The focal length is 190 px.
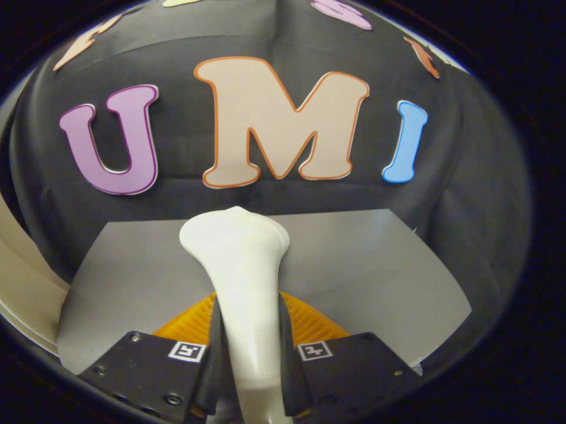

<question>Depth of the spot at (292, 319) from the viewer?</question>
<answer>The spot at (292, 319) sits about 103 mm away.</answer>
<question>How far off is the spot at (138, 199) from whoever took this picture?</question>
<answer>About 383 mm from the camera.</answer>
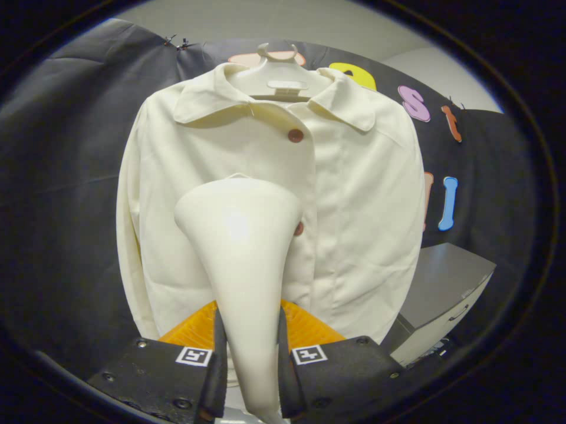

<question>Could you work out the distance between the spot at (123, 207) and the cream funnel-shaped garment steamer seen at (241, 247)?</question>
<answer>Looks like 177 mm.</answer>
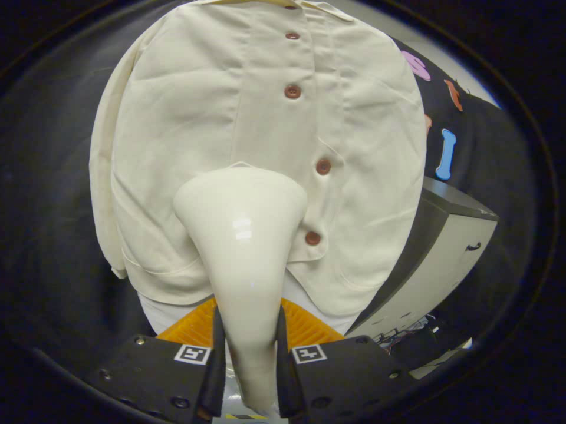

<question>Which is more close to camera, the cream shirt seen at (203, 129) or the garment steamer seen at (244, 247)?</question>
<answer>The garment steamer is nearer.</answer>
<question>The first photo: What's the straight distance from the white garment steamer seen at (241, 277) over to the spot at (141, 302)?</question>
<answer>I'd say 117 mm.</answer>
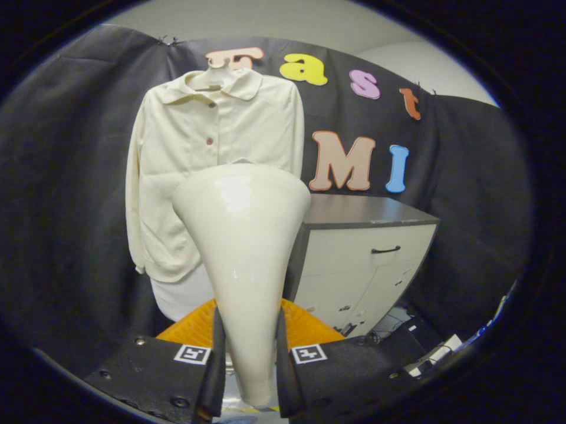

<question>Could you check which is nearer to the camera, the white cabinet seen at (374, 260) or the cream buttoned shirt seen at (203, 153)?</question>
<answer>Looks like the cream buttoned shirt.</answer>
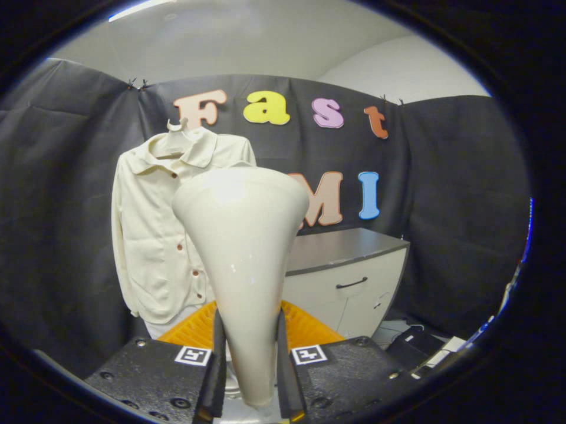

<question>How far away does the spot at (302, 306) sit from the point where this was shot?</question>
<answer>I'd estimate 500 mm.</answer>
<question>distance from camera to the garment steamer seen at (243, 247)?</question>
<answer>Maybe 111 mm.</answer>
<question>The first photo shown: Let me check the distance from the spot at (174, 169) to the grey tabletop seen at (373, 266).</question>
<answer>Roughly 423 mm in a straight line.</answer>
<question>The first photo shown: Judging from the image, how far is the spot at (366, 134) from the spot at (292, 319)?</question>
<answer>469 mm</answer>
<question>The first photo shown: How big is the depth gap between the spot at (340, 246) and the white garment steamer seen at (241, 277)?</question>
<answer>Close to 107 mm.</answer>
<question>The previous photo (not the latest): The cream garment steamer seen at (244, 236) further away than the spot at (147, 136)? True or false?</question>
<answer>false</answer>
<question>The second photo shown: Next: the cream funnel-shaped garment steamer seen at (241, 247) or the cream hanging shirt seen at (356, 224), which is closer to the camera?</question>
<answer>The cream funnel-shaped garment steamer, by the look of it.</answer>
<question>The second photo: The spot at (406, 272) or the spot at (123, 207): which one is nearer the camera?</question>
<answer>That would be the spot at (123, 207).</answer>
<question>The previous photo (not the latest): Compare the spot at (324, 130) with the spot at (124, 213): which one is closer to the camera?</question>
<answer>Pretty sure it's the spot at (124, 213).</answer>
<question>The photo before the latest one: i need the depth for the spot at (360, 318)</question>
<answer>Somewhere near 651 mm.</answer>
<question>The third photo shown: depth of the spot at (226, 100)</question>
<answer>Approximately 136 mm.</answer>
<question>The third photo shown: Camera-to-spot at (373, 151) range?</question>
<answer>It's 172 mm away.</answer>
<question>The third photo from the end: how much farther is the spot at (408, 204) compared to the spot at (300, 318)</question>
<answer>My estimate is 91 mm.</answer>
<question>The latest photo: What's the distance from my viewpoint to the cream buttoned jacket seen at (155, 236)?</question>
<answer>413 mm or so.</answer>
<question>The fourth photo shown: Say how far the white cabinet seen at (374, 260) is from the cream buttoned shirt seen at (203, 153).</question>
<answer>Best guess: 553 mm.</answer>
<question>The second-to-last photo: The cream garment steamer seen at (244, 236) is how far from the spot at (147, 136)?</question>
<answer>Best guess: 425 mm.</answer>
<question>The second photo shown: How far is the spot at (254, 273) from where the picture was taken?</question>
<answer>Somewhere near 110 mm.</answer>
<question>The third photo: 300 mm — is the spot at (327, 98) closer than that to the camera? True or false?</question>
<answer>true</answer>
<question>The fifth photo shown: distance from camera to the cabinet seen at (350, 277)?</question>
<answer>I'd estimate 531 mm.</answer>
